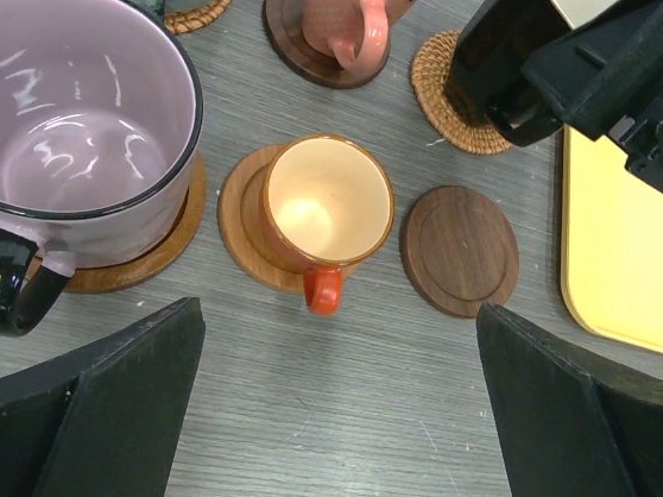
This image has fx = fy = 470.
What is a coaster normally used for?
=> It is placed under a drink to protect the surface below from heat and moisture.
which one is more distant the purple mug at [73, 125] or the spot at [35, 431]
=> The purple mug at [73, 125]
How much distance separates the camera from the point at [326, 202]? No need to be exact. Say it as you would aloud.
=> Twenty-two centimetres
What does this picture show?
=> It shows several mugs and round coasters on a grey wood-grain surface, with a yellow tray at the right and dark gripper parts at the edges.
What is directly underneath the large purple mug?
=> A round wooden coaster
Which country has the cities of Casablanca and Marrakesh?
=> Casablanca and Marrakesh are both in Morocco.
